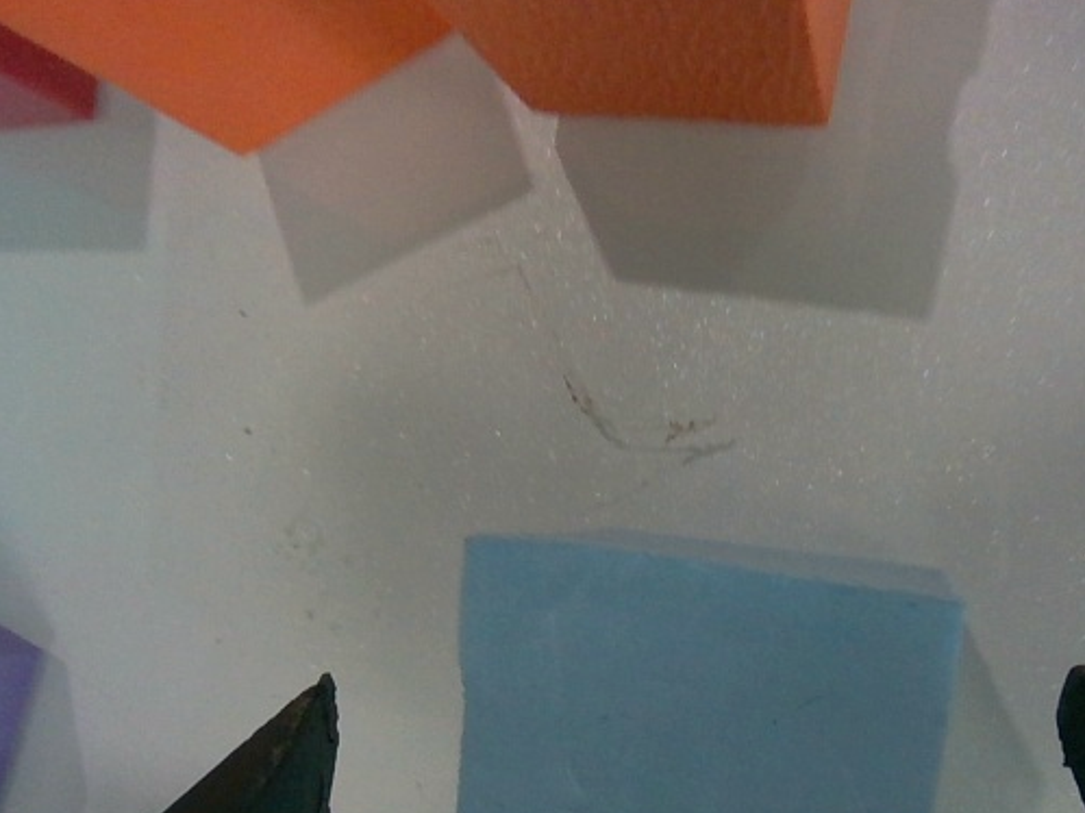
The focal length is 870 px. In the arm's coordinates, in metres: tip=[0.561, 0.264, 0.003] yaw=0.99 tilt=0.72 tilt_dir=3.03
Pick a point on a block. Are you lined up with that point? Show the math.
Block: at (707, 724)
Going straight down, the gripper lands at: (658, 695)
Gap right in the image ~ 0.007 m
Gap up in the image ~ -0.003 m
Image right, in the arm's axes = (cos(yaw), sin(yaw)) = (cos(0.99), sin(0.99)) = (0.549, 0.836)
Image up, in the arm's axes = (-sin(yaw), cos(yaw)) = (-0.836, 0.549)
Move = gap right * image right + gap up * image up = 0.007 * (0.549, 0.836) + (-0.003) * (-0.836, 0.549) = (0.006, 0.004) m
Target = tip + move = (0.561, 0.264) + (0.006, 0.004) = (0.567, 0.268) m
Length of the move = sqrt(0.006**2 + 0.004**2) = 0.007 m
Lined up (within 0.02 m)? 0.007 < 0.02, so yes
